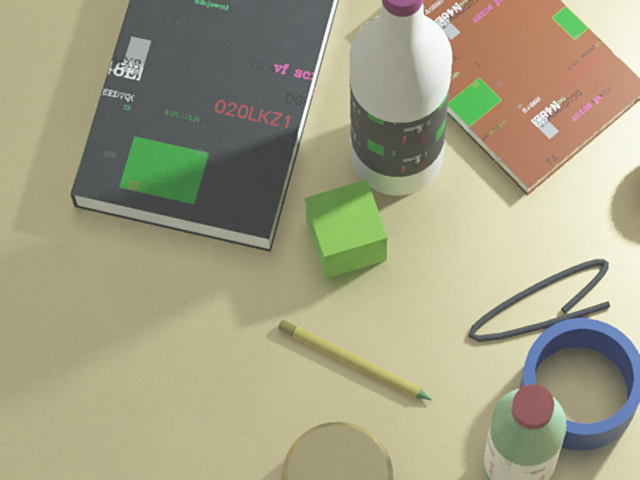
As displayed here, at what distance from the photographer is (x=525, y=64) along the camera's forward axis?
1861 millimetres

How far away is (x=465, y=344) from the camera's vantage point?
179.7 cm

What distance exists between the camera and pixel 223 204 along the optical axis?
181.0 centimetres

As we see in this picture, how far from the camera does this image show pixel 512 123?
6.047ft

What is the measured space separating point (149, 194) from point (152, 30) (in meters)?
0.145

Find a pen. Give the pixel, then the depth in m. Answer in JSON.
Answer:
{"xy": [352, 360], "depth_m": 1.784}

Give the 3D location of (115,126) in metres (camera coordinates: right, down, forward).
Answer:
(-0.166, -0.092, 1.835)

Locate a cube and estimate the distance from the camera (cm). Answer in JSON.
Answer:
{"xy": [346, 228], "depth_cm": 177.7}

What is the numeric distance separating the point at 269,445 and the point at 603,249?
1.026 feet

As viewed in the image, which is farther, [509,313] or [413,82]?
[509,313]

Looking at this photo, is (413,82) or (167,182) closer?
(413,82)

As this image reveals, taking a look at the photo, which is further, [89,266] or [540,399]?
[89,266]

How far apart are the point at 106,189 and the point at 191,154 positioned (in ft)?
0.243

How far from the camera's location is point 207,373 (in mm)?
1793

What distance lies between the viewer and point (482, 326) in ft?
5.911

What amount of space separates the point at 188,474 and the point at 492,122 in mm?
378

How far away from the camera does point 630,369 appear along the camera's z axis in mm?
1749

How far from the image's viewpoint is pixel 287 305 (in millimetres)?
1811

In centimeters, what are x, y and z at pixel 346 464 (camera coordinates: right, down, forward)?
(2.0, 17.2, 172.9)
